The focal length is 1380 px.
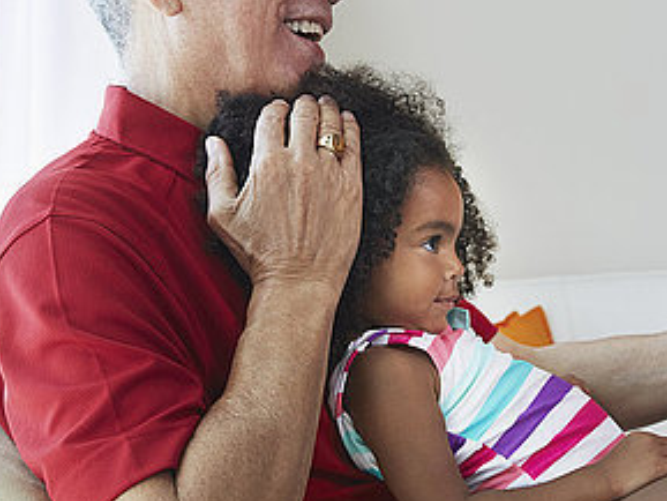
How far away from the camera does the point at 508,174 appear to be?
330 cm

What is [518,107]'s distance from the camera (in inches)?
130

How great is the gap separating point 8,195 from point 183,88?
52 centimetres

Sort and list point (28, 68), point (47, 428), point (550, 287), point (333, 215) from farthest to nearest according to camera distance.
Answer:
point (550, 287) → point (28, 68) → point (333, 215) → point (47, 428)

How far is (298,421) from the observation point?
3.49 feet

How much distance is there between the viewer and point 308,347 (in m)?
1.11

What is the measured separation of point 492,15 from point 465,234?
71.8 inches

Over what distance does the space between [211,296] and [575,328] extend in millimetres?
1808

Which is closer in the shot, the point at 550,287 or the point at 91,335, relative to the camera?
the point at 91,335

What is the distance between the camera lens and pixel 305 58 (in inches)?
56.6

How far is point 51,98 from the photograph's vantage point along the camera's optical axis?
2.01 meters

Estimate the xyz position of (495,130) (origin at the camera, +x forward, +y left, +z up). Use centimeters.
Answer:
(330, -39, 29)

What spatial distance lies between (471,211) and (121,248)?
0.58m

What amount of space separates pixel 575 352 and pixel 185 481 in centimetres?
80

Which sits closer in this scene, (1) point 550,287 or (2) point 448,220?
(2) point 448,220

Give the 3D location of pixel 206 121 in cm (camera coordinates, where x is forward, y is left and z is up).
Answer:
(141, 13, 13)

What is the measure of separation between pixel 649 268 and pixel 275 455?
2.42 meters

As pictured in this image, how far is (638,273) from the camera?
3.05 m

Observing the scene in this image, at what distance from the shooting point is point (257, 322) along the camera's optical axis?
44.4 inches

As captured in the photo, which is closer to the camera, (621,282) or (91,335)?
(91,335)

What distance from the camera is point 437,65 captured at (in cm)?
330

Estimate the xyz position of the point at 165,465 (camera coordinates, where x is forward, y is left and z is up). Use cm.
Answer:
(99, 12, -15)

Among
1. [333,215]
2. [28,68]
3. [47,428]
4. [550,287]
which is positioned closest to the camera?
[47,428]
